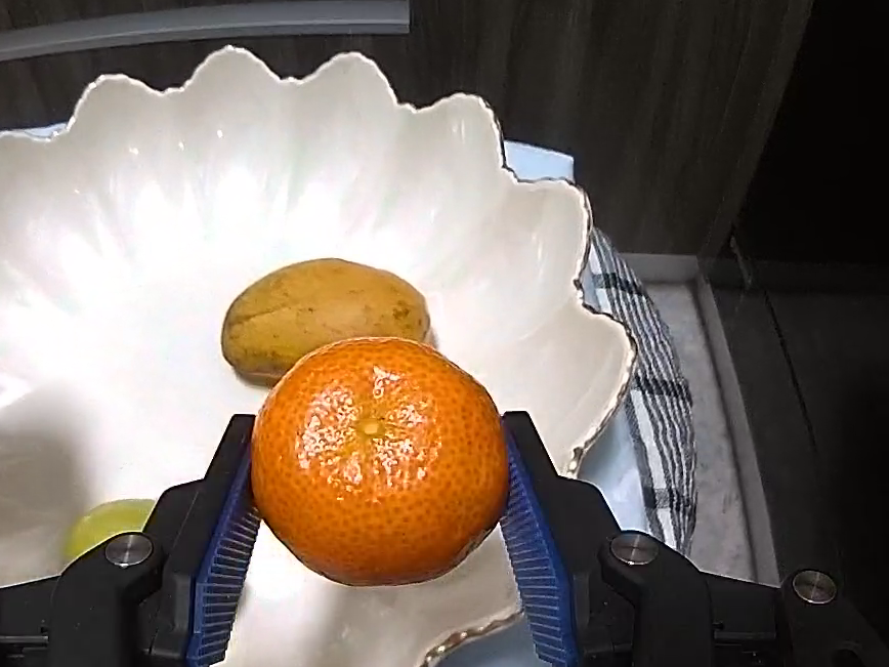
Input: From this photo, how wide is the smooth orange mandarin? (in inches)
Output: 1.6 in.
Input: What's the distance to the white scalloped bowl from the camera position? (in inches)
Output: 10.9 in.
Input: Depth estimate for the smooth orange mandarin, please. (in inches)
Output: 3.7 in.
